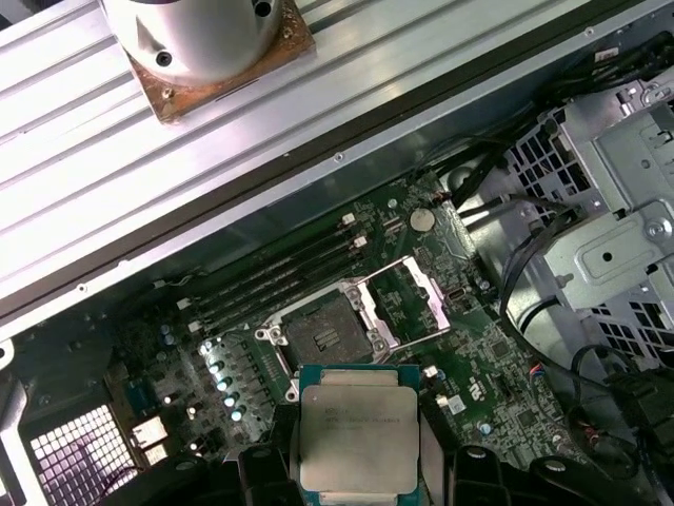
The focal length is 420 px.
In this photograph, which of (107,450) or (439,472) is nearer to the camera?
(439,472)

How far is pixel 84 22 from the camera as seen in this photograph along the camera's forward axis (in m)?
0.380

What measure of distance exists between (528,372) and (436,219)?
0.473ft

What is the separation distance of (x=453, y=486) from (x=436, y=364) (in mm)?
249

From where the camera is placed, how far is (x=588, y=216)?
27.9 cm

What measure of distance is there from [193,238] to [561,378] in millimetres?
314

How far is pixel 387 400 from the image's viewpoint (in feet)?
0.502

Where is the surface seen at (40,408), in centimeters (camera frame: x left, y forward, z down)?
(16.6, 23.3, 8.5)

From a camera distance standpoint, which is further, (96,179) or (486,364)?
(96,179)

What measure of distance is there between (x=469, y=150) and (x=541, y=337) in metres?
0.172

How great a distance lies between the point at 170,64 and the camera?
0.349 metres

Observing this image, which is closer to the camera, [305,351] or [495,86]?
[495,86]

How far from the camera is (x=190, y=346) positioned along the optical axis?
0.342 meters

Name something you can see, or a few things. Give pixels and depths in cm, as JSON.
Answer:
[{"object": "drive cage", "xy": [621, 244], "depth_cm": 26.2}, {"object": "cpu cover", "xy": [410, 299], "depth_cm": 34.2}]

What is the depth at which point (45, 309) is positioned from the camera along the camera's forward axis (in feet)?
0.649

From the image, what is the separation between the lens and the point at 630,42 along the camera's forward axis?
0.808ft

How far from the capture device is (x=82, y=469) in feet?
0.835

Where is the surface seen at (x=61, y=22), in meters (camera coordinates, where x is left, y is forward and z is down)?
(0.251, 0.380, -0.216)
